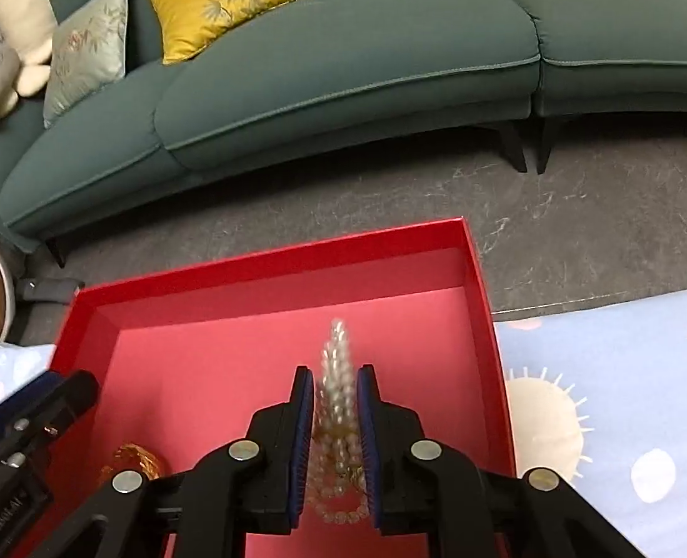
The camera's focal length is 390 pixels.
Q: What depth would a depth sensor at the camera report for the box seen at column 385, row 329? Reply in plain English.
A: The box seen at column 385, row 329 sits about 191 millimeters away.
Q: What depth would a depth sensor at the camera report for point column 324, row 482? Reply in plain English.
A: Point column 324, row 482 sits about 108 millimeters away.
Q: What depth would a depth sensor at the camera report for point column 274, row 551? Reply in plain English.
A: Point column 274, row 551 sits about 138 millimeters away.
